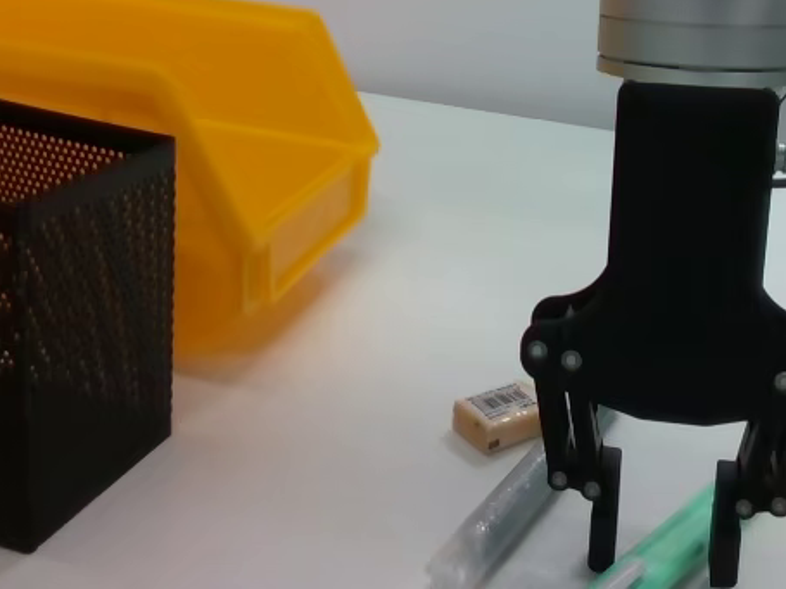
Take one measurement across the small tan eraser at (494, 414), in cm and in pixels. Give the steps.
Actual span: about 2.3 cm
Edges: (486, 390), (505, 447)
Span in the image = sqrt((505 - 486)^2 + (447 - 390)^2) = 60 px
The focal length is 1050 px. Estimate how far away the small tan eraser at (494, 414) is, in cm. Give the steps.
Depth = focal length * actual span / span in the image = 1050 * 2.3 / 60 = 40.2 cm
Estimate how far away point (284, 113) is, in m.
0.51
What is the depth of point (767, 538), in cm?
35.1
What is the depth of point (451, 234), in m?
0.57
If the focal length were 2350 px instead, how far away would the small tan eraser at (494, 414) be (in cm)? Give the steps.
Depth = focal length * actual span / span in the image = 2350 * 2.3 / 60 = 90.1 cm
